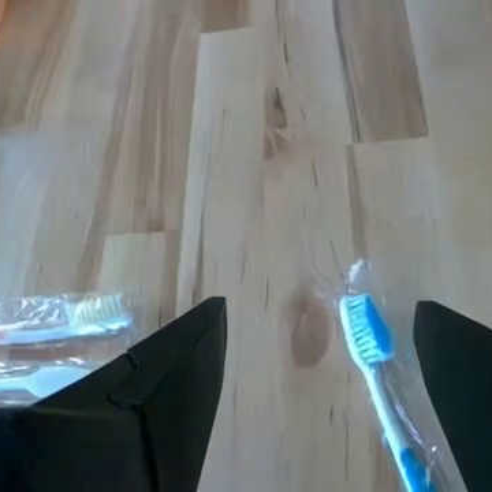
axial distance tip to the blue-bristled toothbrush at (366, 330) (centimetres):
7
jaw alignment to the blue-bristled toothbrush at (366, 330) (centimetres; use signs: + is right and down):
3, 4
